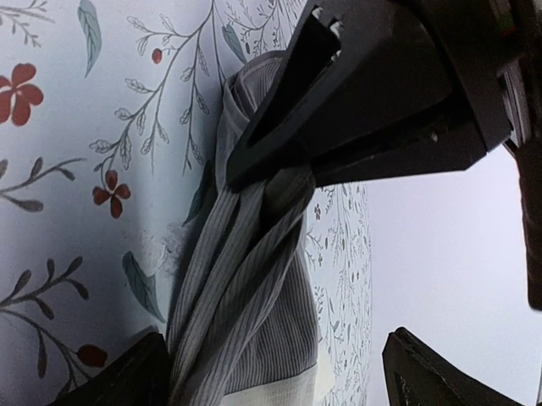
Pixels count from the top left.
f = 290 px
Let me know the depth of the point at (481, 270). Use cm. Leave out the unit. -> 45.3
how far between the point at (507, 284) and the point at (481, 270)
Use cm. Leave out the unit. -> 7.1
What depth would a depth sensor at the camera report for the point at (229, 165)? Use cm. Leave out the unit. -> 10.4
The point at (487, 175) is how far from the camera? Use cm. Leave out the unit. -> 45.0
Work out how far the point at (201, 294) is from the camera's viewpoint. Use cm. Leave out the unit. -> 9.7
